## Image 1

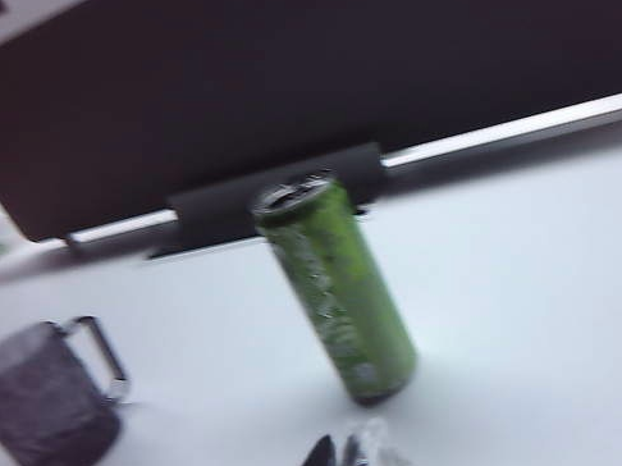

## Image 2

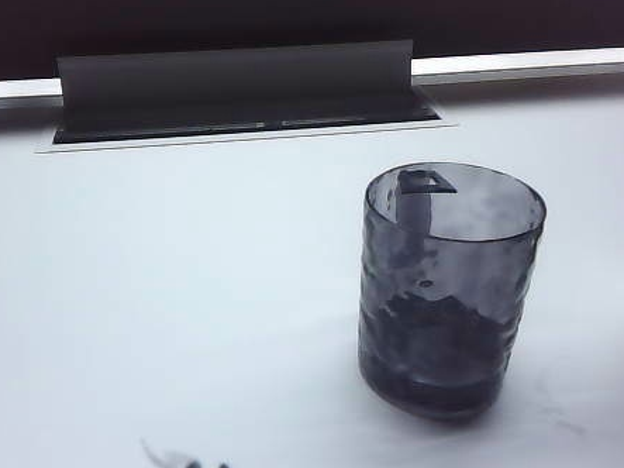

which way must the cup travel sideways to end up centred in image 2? Left
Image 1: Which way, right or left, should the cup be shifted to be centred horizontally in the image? Right
